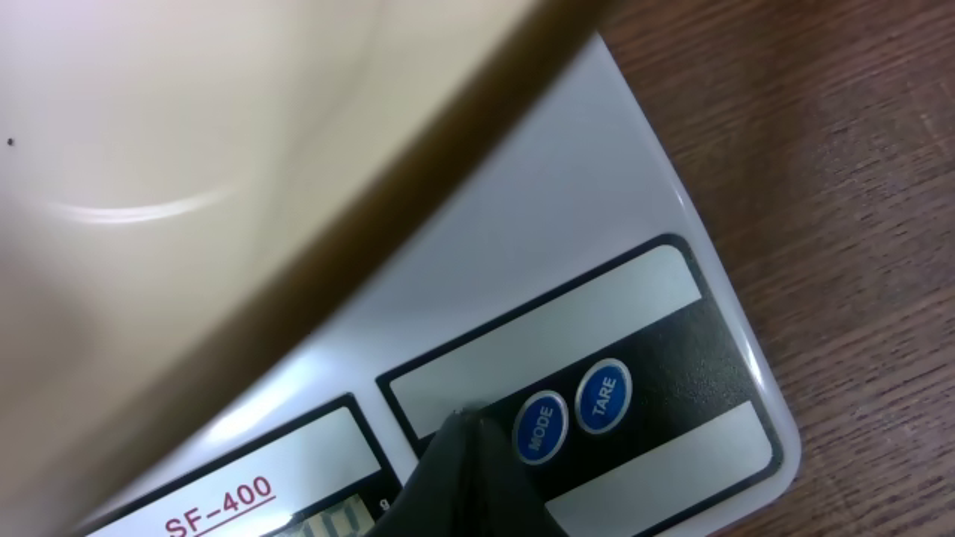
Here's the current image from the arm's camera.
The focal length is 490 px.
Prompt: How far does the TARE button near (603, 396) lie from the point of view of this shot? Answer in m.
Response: 0.098m

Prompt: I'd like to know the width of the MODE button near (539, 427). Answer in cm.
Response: 1.1cm

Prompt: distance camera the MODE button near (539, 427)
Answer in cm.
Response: 9.8cm

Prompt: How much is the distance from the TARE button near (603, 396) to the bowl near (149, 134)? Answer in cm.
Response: 10.4cm

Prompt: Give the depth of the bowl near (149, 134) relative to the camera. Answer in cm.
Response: 9.4cm

